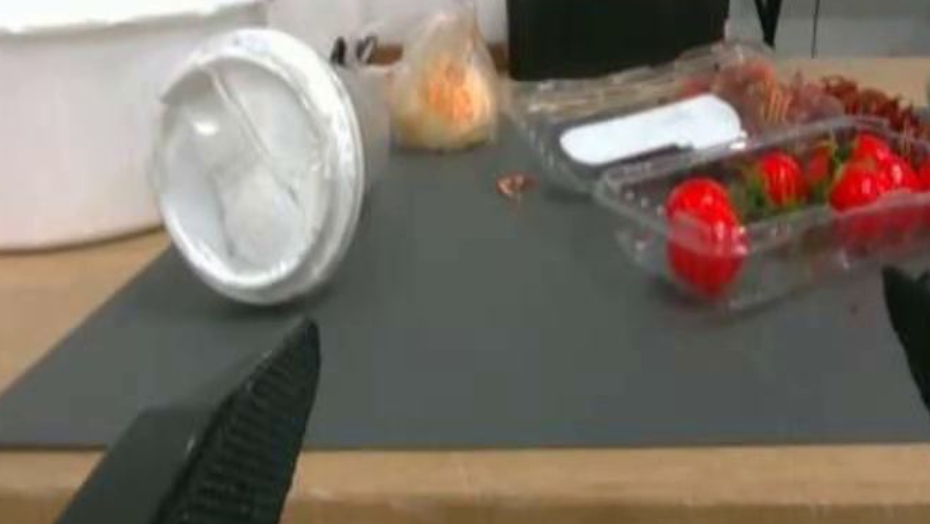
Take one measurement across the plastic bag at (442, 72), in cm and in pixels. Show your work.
Physical span ~ 7.5 cm
Opposite edges: (394, 72), (496, 72)
Span in the image = 496 - 394 = 102 px
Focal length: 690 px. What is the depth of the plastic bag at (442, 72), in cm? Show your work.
Depth = focal length * physical span / span in the image = 690 * 7.5 / 102 = 50.7 cm
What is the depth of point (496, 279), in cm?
32.5
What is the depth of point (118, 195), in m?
0.370
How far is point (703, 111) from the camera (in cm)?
44.3
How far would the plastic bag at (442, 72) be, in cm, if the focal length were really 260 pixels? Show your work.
Depth = focal length * physical span / span in the image = 260 * 7.5 / 102 = 19.1 cm
